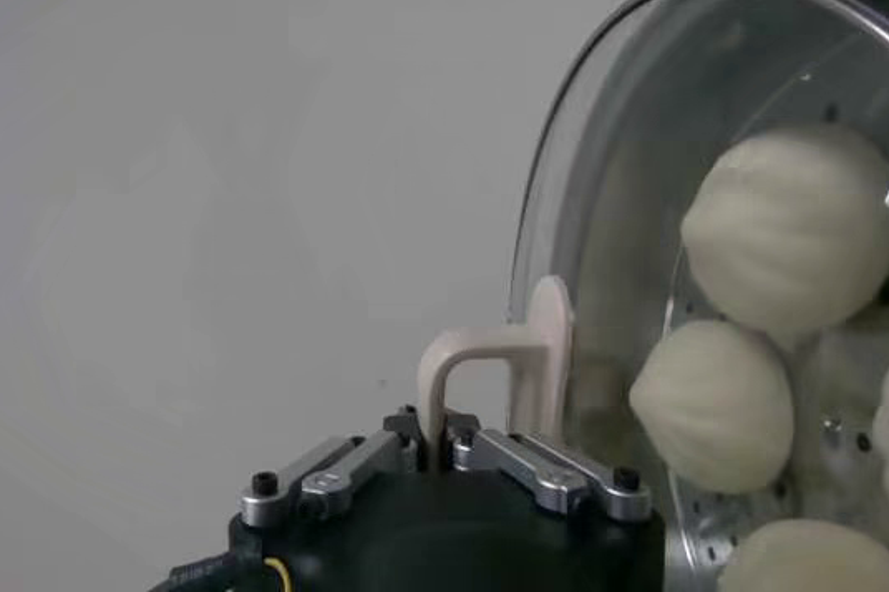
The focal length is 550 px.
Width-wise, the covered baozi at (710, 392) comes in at 62 millimeters.
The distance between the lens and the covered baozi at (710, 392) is 229 millimeters.
